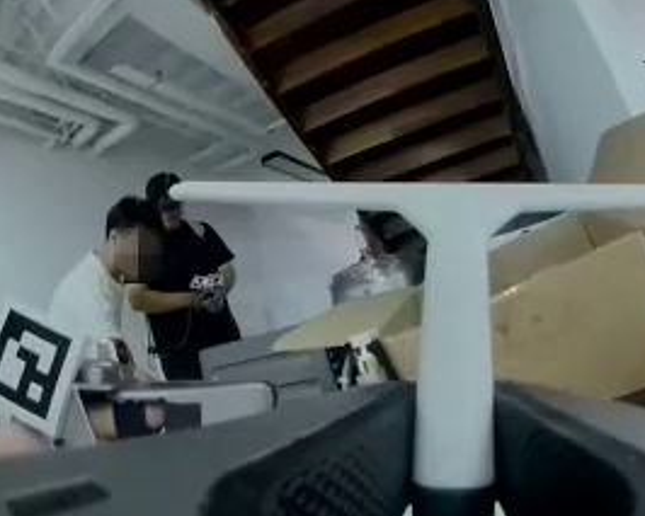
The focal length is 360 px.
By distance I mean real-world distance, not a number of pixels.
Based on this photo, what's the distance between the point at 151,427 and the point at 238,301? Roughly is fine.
313 centimetres
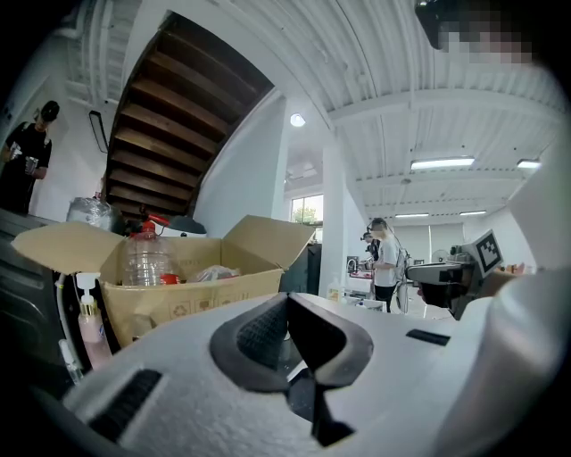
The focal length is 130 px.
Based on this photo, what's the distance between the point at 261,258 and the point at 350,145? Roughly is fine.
234 centimetres
